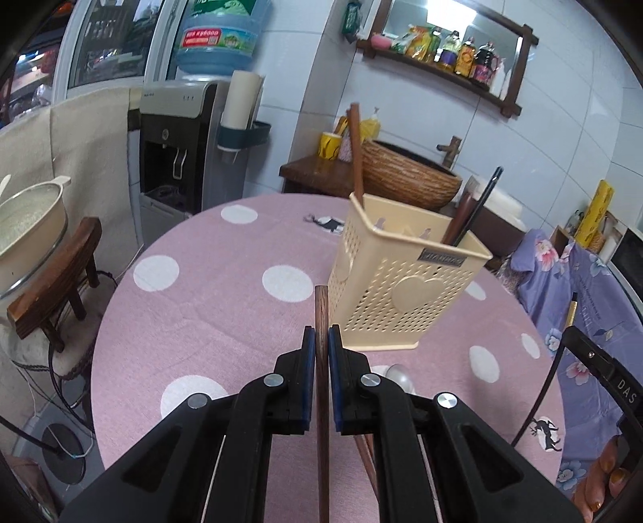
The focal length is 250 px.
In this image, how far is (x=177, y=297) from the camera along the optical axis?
0.259 m

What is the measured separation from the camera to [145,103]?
491 mm

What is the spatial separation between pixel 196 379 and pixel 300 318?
0.140 m

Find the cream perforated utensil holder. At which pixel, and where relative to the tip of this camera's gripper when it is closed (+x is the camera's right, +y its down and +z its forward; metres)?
(402, 290), offset (0.071, -0.017, 0.080)

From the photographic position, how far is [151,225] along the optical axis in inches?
29.93

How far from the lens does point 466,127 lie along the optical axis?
822 millimetres

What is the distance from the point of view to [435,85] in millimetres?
767

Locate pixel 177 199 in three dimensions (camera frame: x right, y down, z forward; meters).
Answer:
(-0.502, -0.246, 0.729)

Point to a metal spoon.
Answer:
(397, 376)

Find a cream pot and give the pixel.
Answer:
(28, 225)

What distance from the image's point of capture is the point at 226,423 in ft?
0.202

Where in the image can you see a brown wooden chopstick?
(321, 305)

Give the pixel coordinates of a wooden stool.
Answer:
(56, 277)

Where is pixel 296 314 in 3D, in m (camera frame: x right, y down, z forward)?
(-0.031, 0.053, 0.291)

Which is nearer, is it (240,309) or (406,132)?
(240,309)

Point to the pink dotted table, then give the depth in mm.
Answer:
(209,305), 266 mm

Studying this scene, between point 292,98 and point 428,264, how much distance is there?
0.748 metres

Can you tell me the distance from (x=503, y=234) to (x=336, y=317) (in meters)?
0.650

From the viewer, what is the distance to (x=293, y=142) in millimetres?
759

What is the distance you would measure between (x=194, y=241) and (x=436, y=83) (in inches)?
44.11

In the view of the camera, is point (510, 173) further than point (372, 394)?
Yes

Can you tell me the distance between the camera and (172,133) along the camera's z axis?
1.782ft

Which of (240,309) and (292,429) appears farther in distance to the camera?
(240,309)
